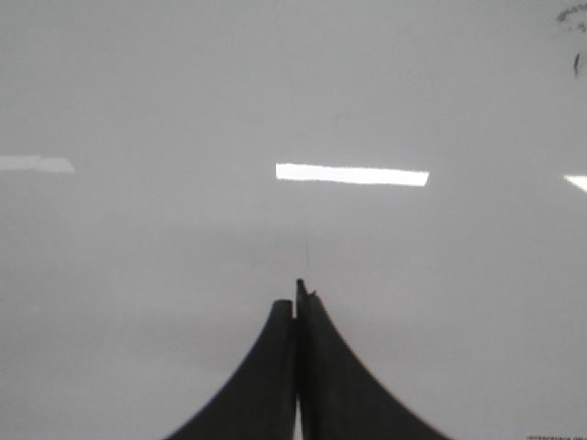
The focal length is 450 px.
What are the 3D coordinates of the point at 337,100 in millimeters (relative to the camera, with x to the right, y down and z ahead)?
(32, -77, 317)

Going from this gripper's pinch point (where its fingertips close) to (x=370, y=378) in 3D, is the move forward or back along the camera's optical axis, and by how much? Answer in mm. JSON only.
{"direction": "back", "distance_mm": 39}

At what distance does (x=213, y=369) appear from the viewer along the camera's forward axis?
0.309 meters

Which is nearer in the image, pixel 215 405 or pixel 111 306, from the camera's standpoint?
pixel 215 405

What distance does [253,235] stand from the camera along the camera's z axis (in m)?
0.313

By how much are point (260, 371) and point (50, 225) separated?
29.4cm

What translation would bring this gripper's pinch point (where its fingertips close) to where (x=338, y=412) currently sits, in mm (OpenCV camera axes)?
(4, -2, -49)

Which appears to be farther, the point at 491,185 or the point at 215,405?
the point at 491,185

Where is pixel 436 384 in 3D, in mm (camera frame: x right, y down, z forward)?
(97, 117, 303)

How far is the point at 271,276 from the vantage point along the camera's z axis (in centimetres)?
31.1

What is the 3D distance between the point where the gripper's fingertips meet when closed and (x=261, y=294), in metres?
0.197

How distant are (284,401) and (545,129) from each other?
1.007 feet

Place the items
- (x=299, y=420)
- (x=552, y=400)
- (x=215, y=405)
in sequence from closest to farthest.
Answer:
(x=215, y=405), (x=299, y=420), (x=552, y=400)

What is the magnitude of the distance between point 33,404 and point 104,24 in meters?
0.274

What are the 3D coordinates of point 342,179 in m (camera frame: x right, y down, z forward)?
(0.036, -0.021, 0.313)

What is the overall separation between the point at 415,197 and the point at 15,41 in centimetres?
30.9

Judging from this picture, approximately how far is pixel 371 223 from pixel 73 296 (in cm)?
21.4

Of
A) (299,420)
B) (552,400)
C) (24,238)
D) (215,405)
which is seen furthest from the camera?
(24,238)

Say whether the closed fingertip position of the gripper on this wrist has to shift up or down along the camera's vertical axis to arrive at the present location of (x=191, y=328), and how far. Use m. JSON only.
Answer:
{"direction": "down", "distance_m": 0.050}

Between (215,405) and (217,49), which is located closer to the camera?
(215,405)

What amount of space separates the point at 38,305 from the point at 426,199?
11.07 inches

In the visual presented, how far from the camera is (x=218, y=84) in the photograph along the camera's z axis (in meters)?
0.322

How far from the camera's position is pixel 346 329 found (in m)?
0.305

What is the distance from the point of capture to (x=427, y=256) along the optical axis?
0.308 meters

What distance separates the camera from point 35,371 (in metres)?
0.319

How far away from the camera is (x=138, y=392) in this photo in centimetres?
31.2

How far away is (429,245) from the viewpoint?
30.8 cm
